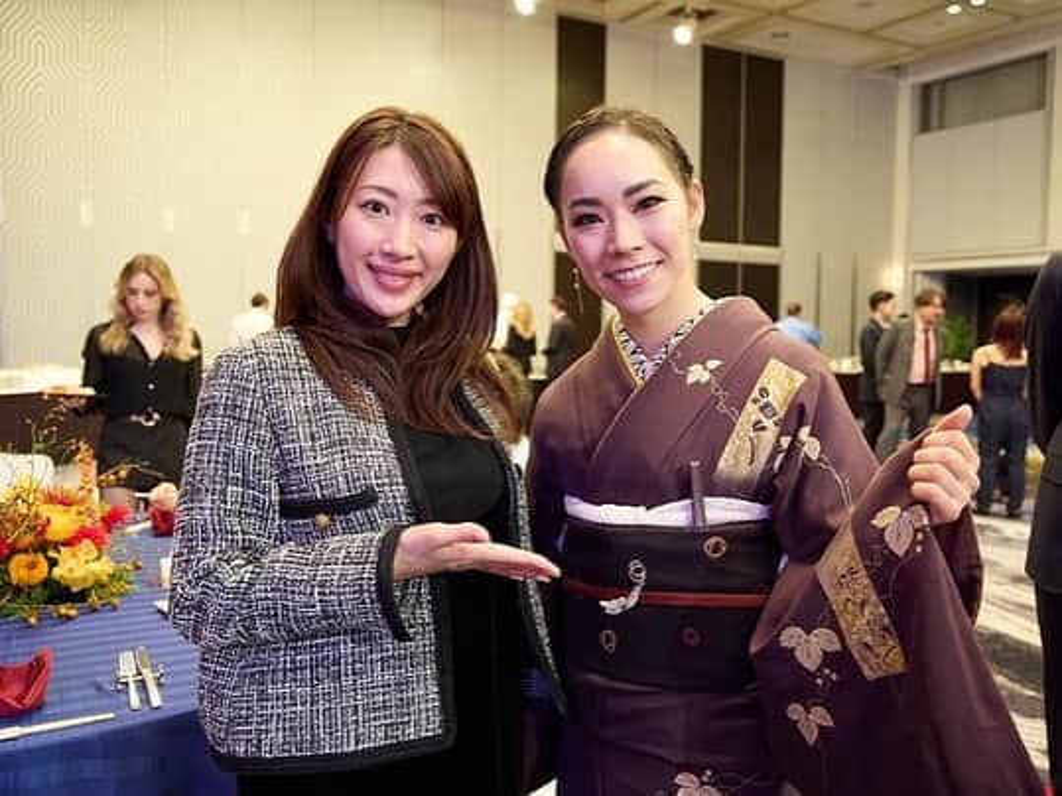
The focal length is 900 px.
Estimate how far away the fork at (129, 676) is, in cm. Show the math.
Edges: (123, 650), (132, 710)
Real size across the view ≈ 9.4 cm
Size in pixels = √((132 - 123)² + (710 - 650)²) = 61 px
Depth = focal length · real size / size in pixels = 900 · 9.4 / 61 = 138.7 cm
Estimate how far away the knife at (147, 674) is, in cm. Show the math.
Edges: (141, 647), (159, 708)
Real size across the view ≈ 9.9 cm
Size in pixels = √((159 - 141)² + (708 - 647)²) = 64 px
Depth = focal length · real size / size in pixels = 900 · 9.9 / 64 = 139.2 cm
